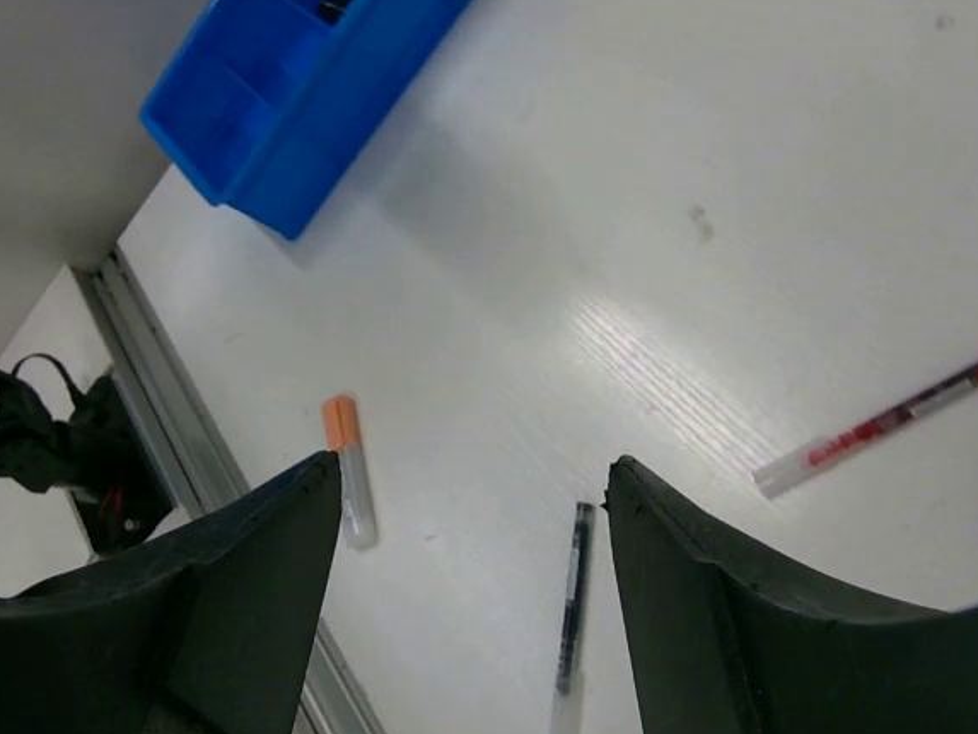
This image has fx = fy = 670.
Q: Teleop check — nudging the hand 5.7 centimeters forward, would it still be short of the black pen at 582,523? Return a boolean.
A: True
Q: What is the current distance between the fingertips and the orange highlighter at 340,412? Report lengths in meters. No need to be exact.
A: From the end effector fingertips to the orange highlighter at 340,412 it is 0.38 meters.
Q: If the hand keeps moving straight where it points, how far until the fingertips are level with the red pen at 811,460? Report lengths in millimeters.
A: Measured along the approach axis, the fingertips are short of the red pen at 811,460 by 117 millimeters.
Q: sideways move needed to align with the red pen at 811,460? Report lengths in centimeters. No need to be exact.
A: Relative to the jaws, the side-to-side position of the red pen at 811,460 is 17 centimeters to the right.
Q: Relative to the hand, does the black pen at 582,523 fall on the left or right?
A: To line up with the black pen at 582,523, the gripper must shift right.
